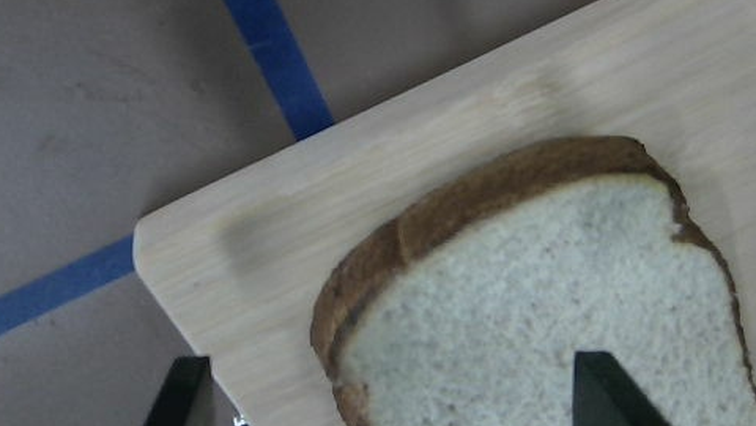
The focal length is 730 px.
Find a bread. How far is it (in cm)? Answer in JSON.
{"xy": [564, 250], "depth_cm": 16.6}
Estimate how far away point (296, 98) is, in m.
0.17
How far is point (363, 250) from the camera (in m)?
0.17
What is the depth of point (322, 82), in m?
0.17
